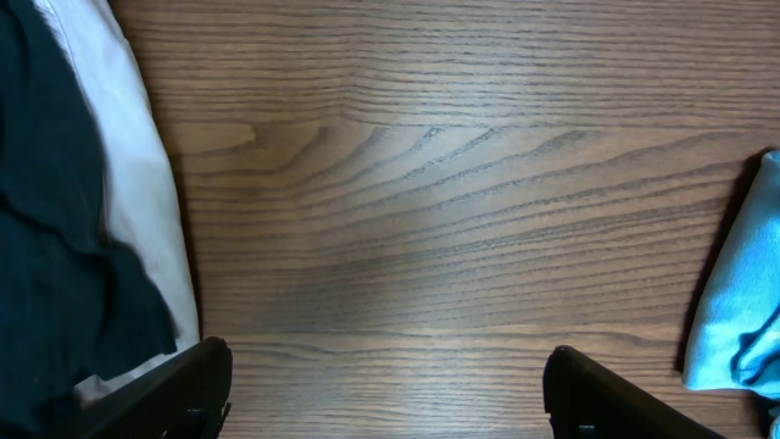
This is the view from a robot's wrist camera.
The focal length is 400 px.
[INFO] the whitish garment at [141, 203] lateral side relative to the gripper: left
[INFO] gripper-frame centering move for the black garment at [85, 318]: left: 6 in; down: 2 in
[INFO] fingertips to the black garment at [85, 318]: 7 in
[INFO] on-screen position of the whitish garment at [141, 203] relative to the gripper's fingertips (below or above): above
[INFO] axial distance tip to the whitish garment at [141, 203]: 4 in
